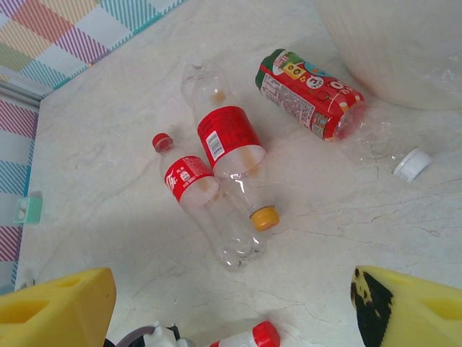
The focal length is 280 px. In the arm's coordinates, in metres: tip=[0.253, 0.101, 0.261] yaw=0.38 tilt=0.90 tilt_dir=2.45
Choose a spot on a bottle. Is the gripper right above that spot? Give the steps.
Bottle: pixel (199, 193)
Where the gripper would land: (354, 267)
Gap right in the picture: about -0.172 m
Gap up in the picture: about 0.093 m
Picture right, in the arm's axes = (cos(yaw), sin(yaw)) = (cos(0.38), sin(0.38)) = (0.929, 0.371)
Picture up, in the arm's axes = (-sin(yaw), cos(yaw)) = (-0.371, 0.929)
Move = gap right * picture right + gap up * picture up = -0.172 * (0.929, 0.371) + 0.093 * (-0.371, 0.929) = (-0.194, 0.023) m
Target = tip + move = (0.253, 0.101) + (-0.194, 0.023) = (0.059, 0.124) m
Length of the move = sqrt((-0.194)^2 + 0.023^2) = 0.195 m
Lined up (within 0.02 m)? 0.195 >= 0.02, so no
